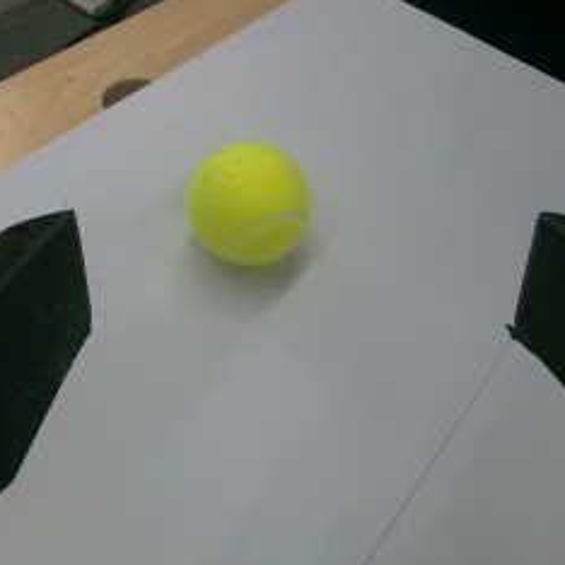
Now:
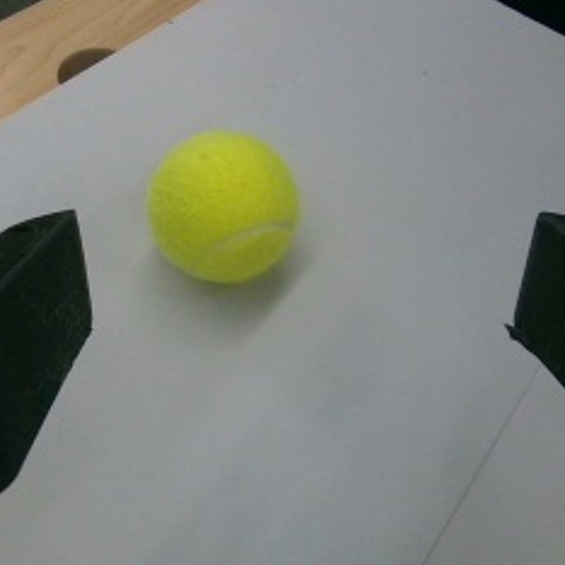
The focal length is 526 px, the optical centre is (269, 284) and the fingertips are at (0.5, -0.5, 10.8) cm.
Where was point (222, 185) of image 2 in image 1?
[250, 183]
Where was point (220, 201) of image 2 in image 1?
[249, 195]
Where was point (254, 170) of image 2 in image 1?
[276, 171]
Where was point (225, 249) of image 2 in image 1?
[251, 235]
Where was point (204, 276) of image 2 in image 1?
[232, 259]
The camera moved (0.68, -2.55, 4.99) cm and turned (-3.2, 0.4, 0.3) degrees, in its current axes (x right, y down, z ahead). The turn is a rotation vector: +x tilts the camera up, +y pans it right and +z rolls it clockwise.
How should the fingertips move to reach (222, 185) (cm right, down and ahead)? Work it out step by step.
Match in image 1: (250, 183)
Lens distortion: small
With the camera's turn undone = (250, 183) rotated by (3.2, -0.4, -0.3) degrees = (245, 152)
Shift in y = 152 - 185 = -33 px
Pixels from centre = 152 - 284 = -132 px
Depth = (focal length · move down - pixels from centre · move ahead) / shift = (526 · (-2.55) - (-132) · 4.99) / (-33) = (-1341.3 - (-658.68)) / (-33) = -682.62 / (-33) = 20.7 cm
Right of the camera = (x - centre x) · depth / focal length = (222 - 269) · 20.7 / 526 = -1.8 cm
Down from the camera = (y - centre y) · depth / focal length = (185 - 284) · 20.7 / 526 = -3.9 cm
From the fingertips = (right, down, depth) - fingertips = (-1.8, -3.9, 20.7) - (0.5, -0.5, 10.8) = (-2.3, -3.4, 9.9) cm
Would the fingertips close on that exact spot? no
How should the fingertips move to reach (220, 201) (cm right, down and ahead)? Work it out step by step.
Match in image 1: (249, 195)
Lens distortion: small
With the camera's turn undone = (249, 195) rotated by (3.2, -0.4, -0.3) degrees = (245, 165)
Shift in y = 165 - 201 = -36 px
Pixels from centre = 165 - 284 = -119 px
Depth = (focal length · move down - pixels from centre · move ahead) / shift = (526 · (-2.55) - (-119) · 4.99) / (-36) = (-1341.3 - (-593.81)) / (-36) = -747.49 / (-36) = 20.8 cm
Right of the camera = (x - centre x) · depth / focal length = (220 - 269) · 20.8 / 526 = -1.9 cm
Down from the camera = (y - centre y) · depth / focal length = (201 - 284) · 20.8 / 526 = -3.3 cm
From the fingertips = (right, down, depth) - fingertips = (-1.9, -3.3, 20.8) - (0.5, -0.5, 10.8) = (-2.4, -2.8, 10.0) cm
Would the fingertips close on that exact spot? no
